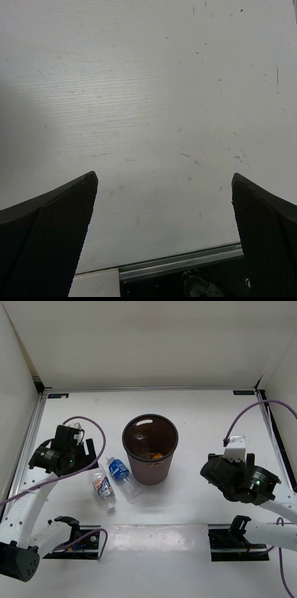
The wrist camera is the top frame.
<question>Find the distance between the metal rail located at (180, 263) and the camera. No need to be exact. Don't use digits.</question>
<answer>Three hundred fifty millimetres</answer>
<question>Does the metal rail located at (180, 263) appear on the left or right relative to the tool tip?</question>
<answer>Right</answer>
